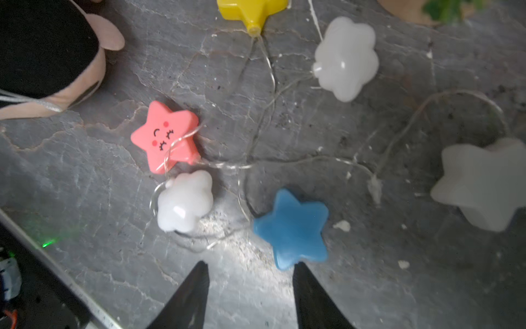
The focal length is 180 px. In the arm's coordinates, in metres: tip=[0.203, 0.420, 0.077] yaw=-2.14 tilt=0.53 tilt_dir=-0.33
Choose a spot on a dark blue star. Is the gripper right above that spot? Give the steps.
Dark blue star: at (293, 231)
Going straight down, the gripper lands at: (263, 238)
Error right in the picture ≈ 0.023 m
Error up in the picture ≈ 0.006 m
Picture right, in the arm's axes = (cos(yaw), sin(yaw)) = (cos(-2.14), sin(-2.14)) = (-0.539, -0.842)
Picture up, in the arm's axes = (-sin(yaw), cos(yaw)) = (0.842, -0.539)
Move = error right × picture right + error up × picture up = 0.023 × (-0.539, -0.842) + 0.006 × (0.842, -0.539) = (-0.007, -0.023) m
Target = tip + move = (0.203, 0.420) + (-0.007, -0.023) = (0.196, 0.397) m
Length of the move = √((-0.007)² + (-0.023)²) = 0.024 m
Lined up (within 0.02 m)? 0.024 ≥ 0.02, so no
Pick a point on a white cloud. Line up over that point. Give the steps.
White cloud: at (184, 201)
Going straight down, the gripper lands at: (263, 238)
Error right in the picture ≈ -0.059 m
Error up in the picture ≈ 0.026 m
Picture right, in the arm's axes = (cos(yaw), sin(yaw)) = (cos(-2.14), sin(-2.14)) = (-0.539, -0.842)
Picture up, in the arm's axes = (-sin(yaw), cos(yaw)) = (0.842, -0.539)
Move = error right × picture right + error up × picture up = -0.059 × (-0.539, -0.842) + 0.026 × (0.842, -0.539) = (0.054, 0.036) m
Target = tip + move = (0.203, 0.420) + (0.054, 0.036) = (0.257, 0.456) m
Length of the move = √(0.054² + 0.036²) = 0.065 m
Already lined up (within 0.02 m)? 0.065 ≥ 0.02, so no
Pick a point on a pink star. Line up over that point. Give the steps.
Pink star: at (166, 137)
Going straight down, the gripper lands at: (263, 238)
Error right in the picture ≈ -0.079 m
Error up in the picture ≈ 0.074 m
Picture right, in the arm's axes = (cos(yaw), sin(yaw)) = (cos(-2.14), sin(-2.14)) = (-0.539, -0.842)
Picture up, in the arm's axes = (-sin(yaw), cos(yaw)) = (0.842, -0.539)
Move = error right × picture right + error up × picture up = -0.079 × (-0.539, -0.842) + 0.074 × (0.842, -0.539) = (0.105, 0.027) m
Target = tip + move = (0.203, 0.420) + (0.105, 0.027) = (0.308, 0.447) m
Length of the move = √(0.105² + 0.027²) = 0.108 m
Already lined up (within 0.02 m)? 0.108 ≥ 0.02, so no
